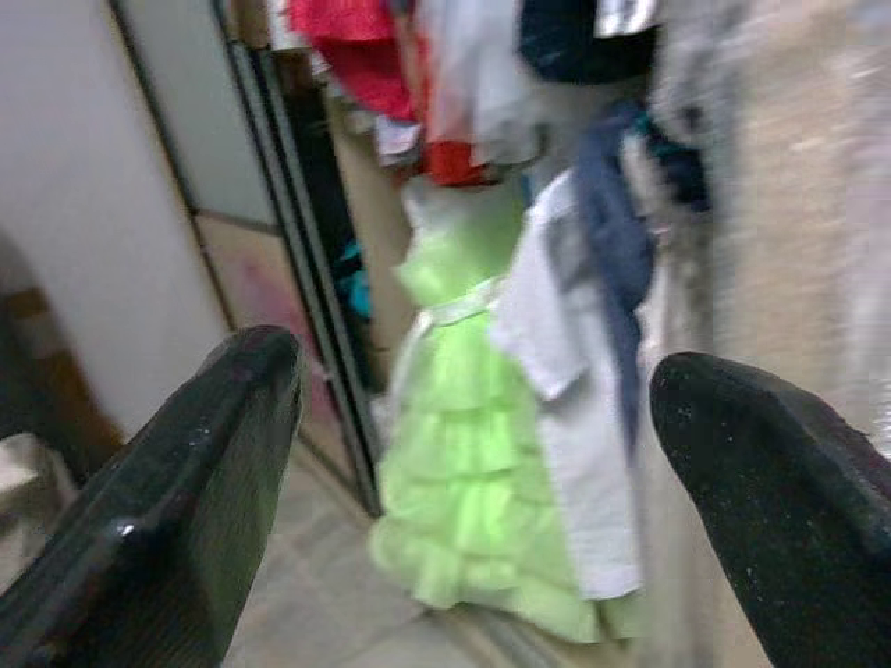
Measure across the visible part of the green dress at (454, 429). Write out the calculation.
True size ≈ 51.2 cm
Edges: (418, 242), (489, 605)
Size in the image = √((489 - 418)² + (605 - 242)²) = 370 px
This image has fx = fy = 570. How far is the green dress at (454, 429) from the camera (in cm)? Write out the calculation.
Depth = focal length · true size / size in the image = 570 · 51.2 / 370 = 78.9 cm
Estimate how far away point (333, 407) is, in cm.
104.9
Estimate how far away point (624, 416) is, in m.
0.555
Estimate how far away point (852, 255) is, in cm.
23.5
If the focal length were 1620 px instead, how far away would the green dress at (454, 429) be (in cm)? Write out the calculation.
Depth = focal length · true size / size in the image = 1620 · 51.2 / 370 = 224.2 cm
